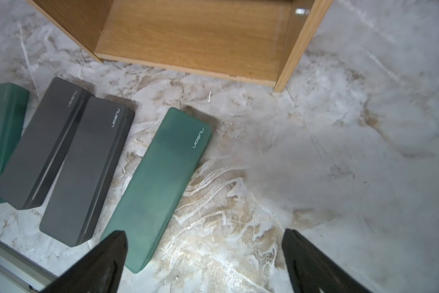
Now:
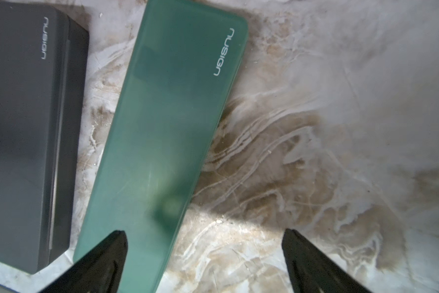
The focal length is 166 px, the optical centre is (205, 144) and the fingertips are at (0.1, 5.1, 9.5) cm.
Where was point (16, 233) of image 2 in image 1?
[69, 220]
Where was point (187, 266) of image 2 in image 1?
[165, 257]
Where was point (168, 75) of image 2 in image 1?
[171, 144]
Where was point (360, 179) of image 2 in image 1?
[266, 210]
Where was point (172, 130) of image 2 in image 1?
[169, 171]
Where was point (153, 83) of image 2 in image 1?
[164, 146]
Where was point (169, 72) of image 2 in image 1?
[172, 142]
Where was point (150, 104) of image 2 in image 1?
[161, 156]
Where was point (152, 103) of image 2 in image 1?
[162, 156]
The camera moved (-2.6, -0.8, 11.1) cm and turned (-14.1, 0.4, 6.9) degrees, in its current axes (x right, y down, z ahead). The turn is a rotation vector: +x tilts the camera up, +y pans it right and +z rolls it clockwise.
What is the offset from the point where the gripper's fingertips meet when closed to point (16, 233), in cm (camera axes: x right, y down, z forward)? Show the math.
Match in image 1: (69, 220)
Lens distortion: small
With the camera's turn undone = (69, 220) rotated by (14.1, -0.4, -6.9) degrees = (86, 189)
Shift in x = 86 - 16 = 70 px
Pixels from centre = 86 - 205 = -119 px
Depth = (focal length · move right - pixels from centre · move ahead) / shift = (166 · (-2.6) - (-119) · 11.1) / 70 = (-431.6 - (-1320.9)) / 70 = 889.3 / 70 = 12.7 cm
Right of the camera ≈ -14.5 cm
Down from the camera ≈ 6.4 cm
From the fingertips = (right, down, depth) - fingertips = (-14.5, 6.4, 12.7) - (0.1, 5.1, 9.5) = (-14.6, 1.3, 3.2) cm
Between the fingers? no
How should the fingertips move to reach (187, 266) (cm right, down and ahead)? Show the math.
Match in image 1: (165, 257)
Lens distortion: small
With the camera's turn undone = (165, 257) rotated by (14.1, -0.4, -6.9) degrees = (179, 208)
Shift in y = 208 - 266 = -58 px
Pixels from centre = 208 - 144 = 64 px
Depth = (focal length · move down - pixels from centre · move ahead) / shift = (166 · (-0.8) - 64 · 11.1) / (-58) = (-132.8 - 710.4) / (-58) = -843.2 / (-58) = 14.5 cm
Right of the camera ≈ -1.6 cm
Down from the camera ≈ 9.9 cm
From the fingertips = (right, down, depth) - fingertips = (-1.6, 9.9, 14.5) - (0.1, 5.1, 9.5) = (-1.7, 4.8, 5.0) cm
Between the fingers? no
